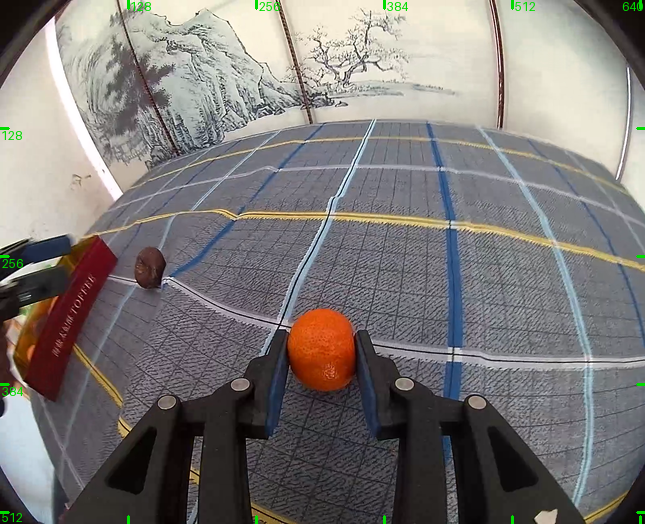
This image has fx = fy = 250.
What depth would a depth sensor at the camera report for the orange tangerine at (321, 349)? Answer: About 4 inches.
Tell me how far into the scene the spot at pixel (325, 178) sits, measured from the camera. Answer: About 11 inches.
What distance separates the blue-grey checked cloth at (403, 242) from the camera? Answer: About 7 inches.
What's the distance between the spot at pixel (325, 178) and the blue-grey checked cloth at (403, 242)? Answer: About 5 inches.
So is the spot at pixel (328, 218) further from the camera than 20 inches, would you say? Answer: No.
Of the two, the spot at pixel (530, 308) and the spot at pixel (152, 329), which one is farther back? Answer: The spot at pixel (152, 329).
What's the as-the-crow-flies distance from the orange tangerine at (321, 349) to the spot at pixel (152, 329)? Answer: About 5 inches.
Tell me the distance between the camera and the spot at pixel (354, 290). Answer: About 6 inches.
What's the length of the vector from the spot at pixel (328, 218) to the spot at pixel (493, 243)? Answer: About 6 inches.
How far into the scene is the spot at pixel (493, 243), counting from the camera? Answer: About 6 inches.
